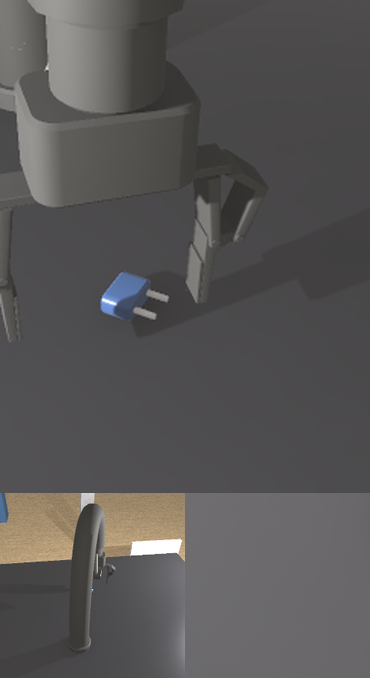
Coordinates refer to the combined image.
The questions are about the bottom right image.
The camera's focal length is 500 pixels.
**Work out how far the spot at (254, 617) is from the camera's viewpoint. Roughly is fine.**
14cm

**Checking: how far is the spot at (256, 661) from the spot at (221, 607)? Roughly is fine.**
2cm

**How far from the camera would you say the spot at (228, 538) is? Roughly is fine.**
13cm

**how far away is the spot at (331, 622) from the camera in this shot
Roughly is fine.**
14cm

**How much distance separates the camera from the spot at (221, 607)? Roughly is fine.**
14cm

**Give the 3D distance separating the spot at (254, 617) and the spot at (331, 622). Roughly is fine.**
2cm

